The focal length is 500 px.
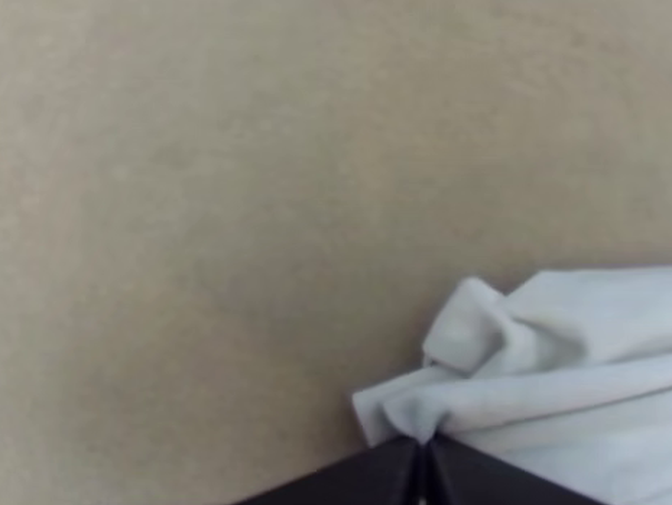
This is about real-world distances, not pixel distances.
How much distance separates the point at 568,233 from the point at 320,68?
84mm

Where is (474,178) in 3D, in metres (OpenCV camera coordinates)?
(0.037, -0.021, 0.131)

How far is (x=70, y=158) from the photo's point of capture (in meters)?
0.122

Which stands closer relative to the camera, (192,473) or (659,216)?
(192,473)

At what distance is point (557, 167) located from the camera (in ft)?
0.443

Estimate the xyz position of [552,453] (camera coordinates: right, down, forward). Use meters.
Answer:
(0.058, 0.054, 0.118)

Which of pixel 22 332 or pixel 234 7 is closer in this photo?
pixel 22 332

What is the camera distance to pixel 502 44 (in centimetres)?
14.1

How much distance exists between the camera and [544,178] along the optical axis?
134mm

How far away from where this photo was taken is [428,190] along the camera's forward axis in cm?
12.9

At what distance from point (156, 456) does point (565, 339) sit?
11.0cm

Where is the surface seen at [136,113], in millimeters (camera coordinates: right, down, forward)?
(-55, -39, 126)

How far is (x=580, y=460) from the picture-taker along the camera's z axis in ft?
0.386

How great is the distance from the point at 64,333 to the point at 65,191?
0.121 ft

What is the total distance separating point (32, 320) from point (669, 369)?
7.04 inches

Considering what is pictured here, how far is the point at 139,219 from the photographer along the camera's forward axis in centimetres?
12.1

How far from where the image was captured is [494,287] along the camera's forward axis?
0.126 m

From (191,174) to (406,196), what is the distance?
0.056m

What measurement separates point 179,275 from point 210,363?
2.3 cm

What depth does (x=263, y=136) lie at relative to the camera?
128 mm

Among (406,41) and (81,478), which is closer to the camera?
(81,478)
